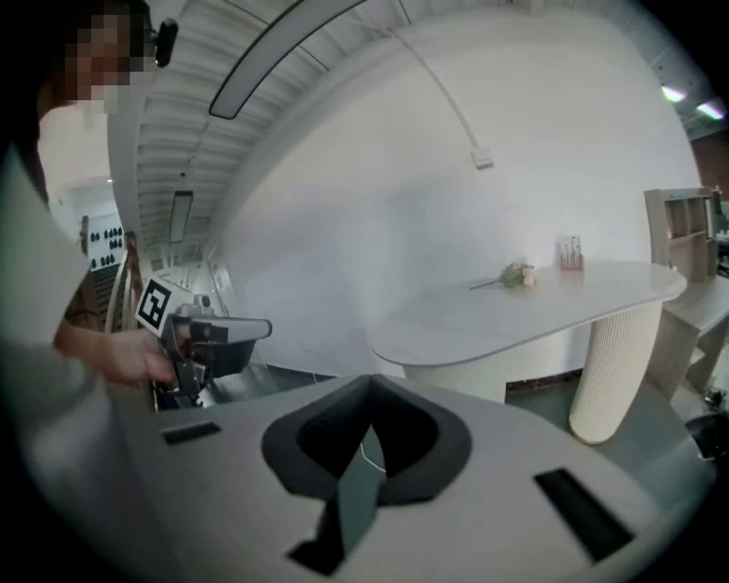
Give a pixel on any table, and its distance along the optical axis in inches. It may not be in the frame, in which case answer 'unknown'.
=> column 514, row 309, 16.9 in
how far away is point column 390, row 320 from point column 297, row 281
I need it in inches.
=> around 39.7 in
